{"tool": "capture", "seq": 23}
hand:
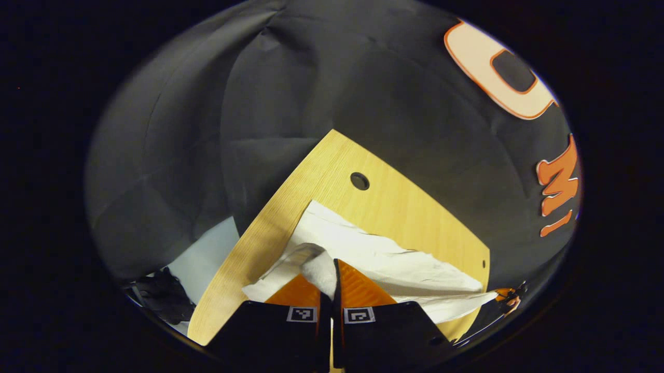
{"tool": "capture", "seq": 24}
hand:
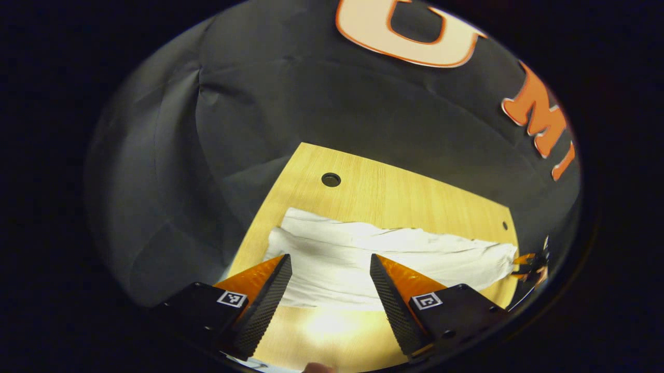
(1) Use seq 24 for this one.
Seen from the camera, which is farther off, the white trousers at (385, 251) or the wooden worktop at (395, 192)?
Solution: The wooden worktop.
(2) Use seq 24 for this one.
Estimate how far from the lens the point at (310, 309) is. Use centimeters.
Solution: 25.6 centimeters.
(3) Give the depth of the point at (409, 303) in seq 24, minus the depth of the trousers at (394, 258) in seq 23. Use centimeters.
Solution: -25.5 centimeters.
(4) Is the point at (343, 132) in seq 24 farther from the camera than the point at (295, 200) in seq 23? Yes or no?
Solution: Yes.
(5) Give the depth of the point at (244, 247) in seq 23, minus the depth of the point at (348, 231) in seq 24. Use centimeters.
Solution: -15.7 centimeters.
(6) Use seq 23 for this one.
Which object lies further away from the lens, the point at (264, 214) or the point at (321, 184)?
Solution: The point at (321, 184).
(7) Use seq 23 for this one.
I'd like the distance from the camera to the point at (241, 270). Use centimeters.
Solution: 20.4 centimeters.
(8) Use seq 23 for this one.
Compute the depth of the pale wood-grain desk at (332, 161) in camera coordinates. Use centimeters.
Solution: 40.7 centimeters.
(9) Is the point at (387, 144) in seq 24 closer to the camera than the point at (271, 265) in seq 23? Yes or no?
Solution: No.
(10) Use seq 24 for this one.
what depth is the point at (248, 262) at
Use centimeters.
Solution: 29.4 centimeters.
